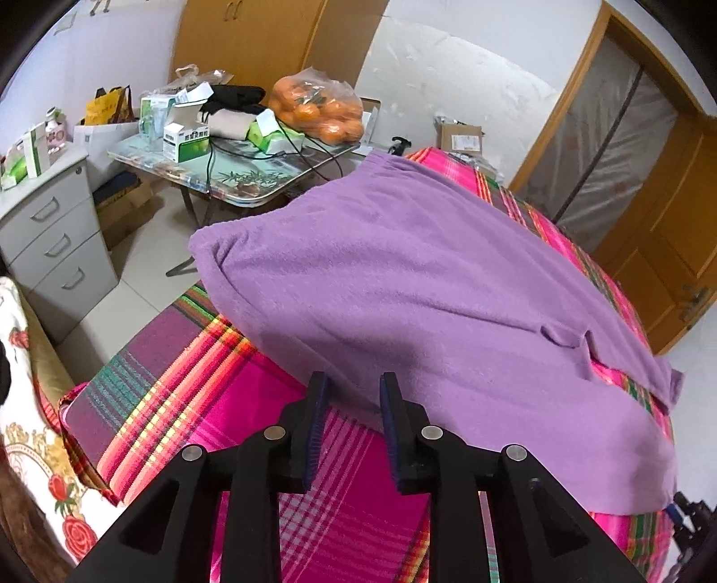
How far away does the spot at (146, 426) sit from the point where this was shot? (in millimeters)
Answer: Roughly 91 mm from the viewpoint.
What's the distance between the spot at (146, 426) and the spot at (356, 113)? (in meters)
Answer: About 0.885 m, straight-line.
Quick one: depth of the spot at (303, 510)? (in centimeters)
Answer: The depth is 9.4 cm.
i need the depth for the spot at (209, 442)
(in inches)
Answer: Roughly 3.9 in from the viewpoint.
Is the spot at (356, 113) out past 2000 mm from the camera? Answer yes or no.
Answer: no
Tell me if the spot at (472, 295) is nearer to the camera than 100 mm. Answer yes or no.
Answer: no
